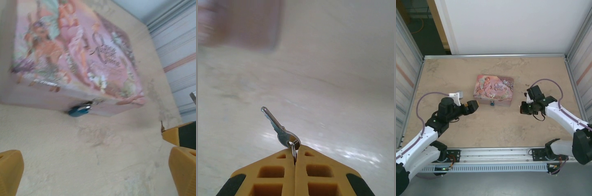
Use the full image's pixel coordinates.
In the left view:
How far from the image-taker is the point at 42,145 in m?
0.229

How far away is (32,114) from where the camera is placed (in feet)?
0.768

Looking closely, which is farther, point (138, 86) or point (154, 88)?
point (154, 88)

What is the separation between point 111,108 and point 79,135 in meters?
0.074

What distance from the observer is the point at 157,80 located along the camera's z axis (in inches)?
25.38

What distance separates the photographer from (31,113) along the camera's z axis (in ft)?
0.767

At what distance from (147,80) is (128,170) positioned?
0.336m

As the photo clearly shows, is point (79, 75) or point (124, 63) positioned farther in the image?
point (124, 63)

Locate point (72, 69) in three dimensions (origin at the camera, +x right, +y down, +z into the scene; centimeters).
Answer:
(-3.3, -3.7, 20.3)

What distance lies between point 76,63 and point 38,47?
54 millimetres

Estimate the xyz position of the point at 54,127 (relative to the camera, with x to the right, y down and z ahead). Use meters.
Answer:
(-0.069, 0.047, 0.253)

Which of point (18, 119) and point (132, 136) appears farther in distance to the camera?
point (132, 136)

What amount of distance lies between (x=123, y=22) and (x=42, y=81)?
54.2cm

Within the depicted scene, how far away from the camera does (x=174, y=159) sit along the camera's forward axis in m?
0.090

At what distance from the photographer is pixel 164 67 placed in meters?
0.805

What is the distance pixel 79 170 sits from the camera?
25.8 cm

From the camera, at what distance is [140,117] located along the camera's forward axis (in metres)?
0.447

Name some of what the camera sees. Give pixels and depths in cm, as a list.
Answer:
- padlock (79,109): 24.9 cm
